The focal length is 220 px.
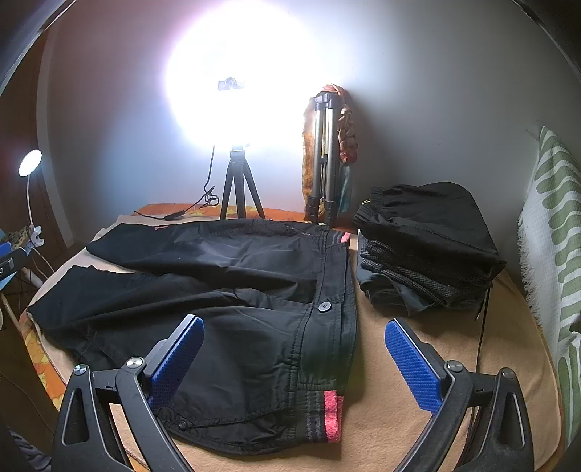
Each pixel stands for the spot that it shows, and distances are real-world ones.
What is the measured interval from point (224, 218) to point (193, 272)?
22.5cm

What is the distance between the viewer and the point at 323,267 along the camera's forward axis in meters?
0.387

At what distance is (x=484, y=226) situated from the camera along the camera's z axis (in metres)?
0.264

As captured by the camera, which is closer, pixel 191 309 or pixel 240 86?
pixel 191 309

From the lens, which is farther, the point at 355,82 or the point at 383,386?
the point at 355,82

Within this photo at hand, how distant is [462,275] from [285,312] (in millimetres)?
270

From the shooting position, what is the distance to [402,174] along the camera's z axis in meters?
0.508

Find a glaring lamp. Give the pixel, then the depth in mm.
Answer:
(242, 189), 469 mm

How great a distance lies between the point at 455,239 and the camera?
260 mm

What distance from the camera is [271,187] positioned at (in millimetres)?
590

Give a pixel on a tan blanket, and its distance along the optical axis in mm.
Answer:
(376, 417), 192 mm

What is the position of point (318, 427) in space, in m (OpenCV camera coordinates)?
(0.025, 0.171, 0.163)

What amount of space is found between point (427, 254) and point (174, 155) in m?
0.687

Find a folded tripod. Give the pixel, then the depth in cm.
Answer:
(323,163), 45.7 cm

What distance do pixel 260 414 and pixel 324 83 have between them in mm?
628

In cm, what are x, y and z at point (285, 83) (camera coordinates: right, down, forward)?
(-1.8, -41.0, 44.0)

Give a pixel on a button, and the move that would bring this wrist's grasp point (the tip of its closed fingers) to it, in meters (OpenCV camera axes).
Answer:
(323,307), offset (0.040, 0.040, 0.158)

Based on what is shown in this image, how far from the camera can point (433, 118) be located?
409 millimetres

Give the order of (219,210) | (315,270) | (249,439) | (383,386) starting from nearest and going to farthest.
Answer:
(249,439) < (383,386) < (315,270) < (219,210)

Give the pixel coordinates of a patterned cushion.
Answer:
(556, 254)

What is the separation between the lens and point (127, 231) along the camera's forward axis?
0.516m

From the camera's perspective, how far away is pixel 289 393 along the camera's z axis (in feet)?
0.619
